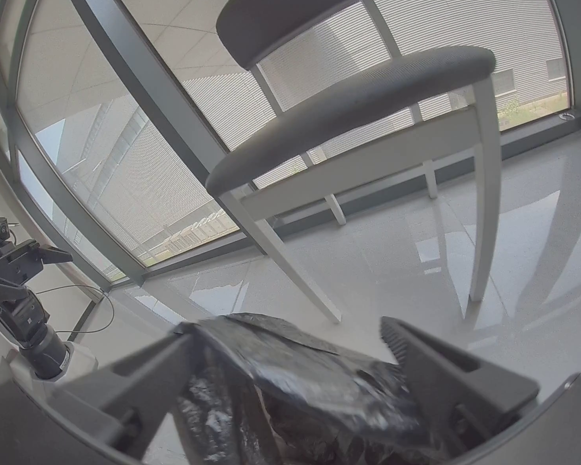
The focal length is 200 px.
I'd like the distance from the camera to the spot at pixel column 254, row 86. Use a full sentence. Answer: The distance from the camera to the spot at pixel column 254, row 86 comes out to 564 mm.
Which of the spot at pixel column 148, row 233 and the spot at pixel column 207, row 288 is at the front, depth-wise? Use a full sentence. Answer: Of the spot at pixel column 148, row 233 and the spot at pixel column 207, row 288, nearest the camera position is the spot at pixel column 207, row 288.
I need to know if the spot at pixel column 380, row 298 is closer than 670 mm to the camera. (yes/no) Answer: Yes
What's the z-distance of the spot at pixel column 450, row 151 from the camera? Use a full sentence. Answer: The spot at pixel column 450, row 151 is at a depth of 165 mm.
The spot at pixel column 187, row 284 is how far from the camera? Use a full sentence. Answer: The distance between the lens and the spot at pixel column 187, row 284 is 1037 mm.
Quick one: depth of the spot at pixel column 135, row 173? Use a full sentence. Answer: The camera is separated from the spot at pixel column 135, row 173 by 856 mm.
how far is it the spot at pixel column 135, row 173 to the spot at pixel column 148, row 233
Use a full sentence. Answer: The distance separating the spot at pixel column 135, row 173 and the spot at pixel column 148, row 233 is roughly 439 mm.
